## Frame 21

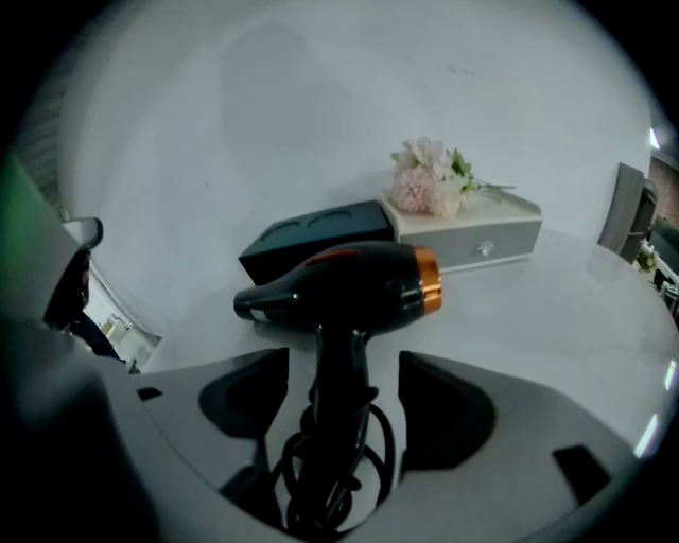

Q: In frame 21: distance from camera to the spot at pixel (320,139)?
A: about 9.7 inches
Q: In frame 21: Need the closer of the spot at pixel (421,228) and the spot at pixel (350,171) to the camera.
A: the spot at pixel (421,228)
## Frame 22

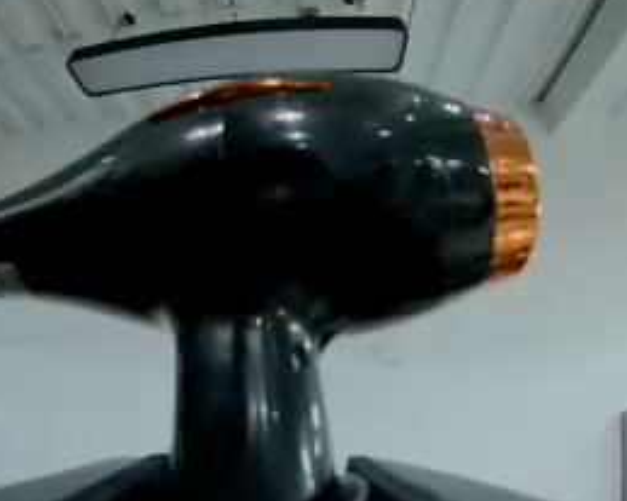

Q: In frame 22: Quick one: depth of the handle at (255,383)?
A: about 3.4 inches
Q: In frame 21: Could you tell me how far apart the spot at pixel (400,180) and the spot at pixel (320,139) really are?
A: about 6.9 inches
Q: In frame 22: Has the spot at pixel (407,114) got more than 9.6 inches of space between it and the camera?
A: nope
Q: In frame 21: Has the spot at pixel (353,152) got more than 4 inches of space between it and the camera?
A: yep
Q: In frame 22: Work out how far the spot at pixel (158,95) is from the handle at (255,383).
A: about 76.0 inches
